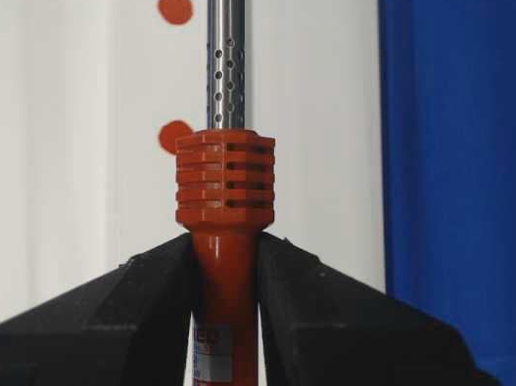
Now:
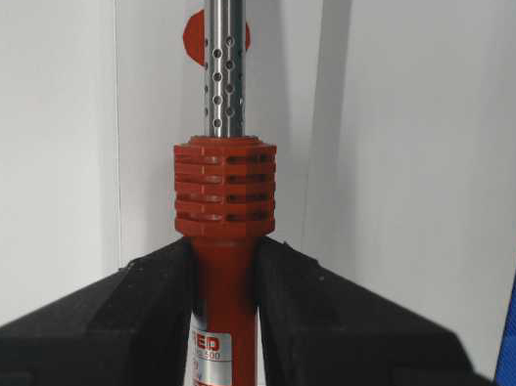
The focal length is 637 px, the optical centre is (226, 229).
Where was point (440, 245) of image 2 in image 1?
hidden
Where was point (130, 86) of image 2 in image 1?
[152, 186]
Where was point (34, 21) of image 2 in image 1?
[97, 149]
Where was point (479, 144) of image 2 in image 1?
[373, 225]
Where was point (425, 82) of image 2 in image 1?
[332, 186]
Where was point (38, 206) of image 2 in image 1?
[89, 262]
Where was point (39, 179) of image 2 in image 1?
[91, 244]
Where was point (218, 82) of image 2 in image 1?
moved
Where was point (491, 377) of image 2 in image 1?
out of view
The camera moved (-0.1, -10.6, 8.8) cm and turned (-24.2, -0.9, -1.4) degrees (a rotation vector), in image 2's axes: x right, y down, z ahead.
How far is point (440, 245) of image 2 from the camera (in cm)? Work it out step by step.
Same point in image 1: hidden, so can't triangulate
Depth ~ 22.1 cm
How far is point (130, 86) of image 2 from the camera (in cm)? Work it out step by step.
Same point in image 1: (152, 186)
Lens distortion: small
Corrected for the turn = (152, 186) rotated by (24.2, 0.9, 1.4) degrees = (158, -112)
Parallax in y = -112 - 86 = -198 px
Pixels from centre = -112 - 229 = -341 px
Depth = (focal length * move down - pixels from centre * move ahead) / parallax = (637 * (-10.6) - (-341) * 8.8) / (-198) = (-6752.2 - (-3000.8)) / (-198) = -3751.4 / (-198) = 18.9 cm
